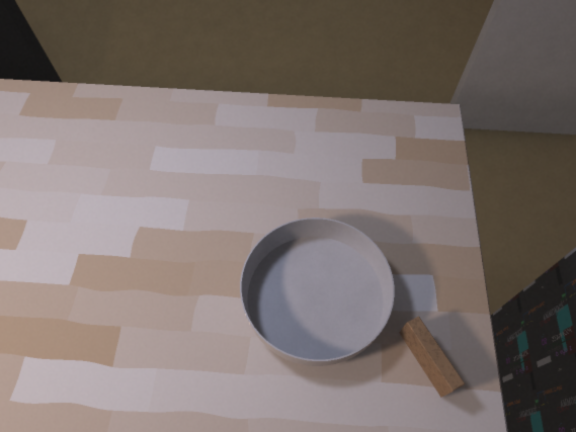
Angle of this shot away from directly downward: 31 degrees
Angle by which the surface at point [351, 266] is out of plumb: 90 degrees
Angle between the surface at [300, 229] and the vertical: 5 degrees
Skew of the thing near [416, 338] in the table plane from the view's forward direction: 27 degrees
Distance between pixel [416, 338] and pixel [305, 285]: 4 inches
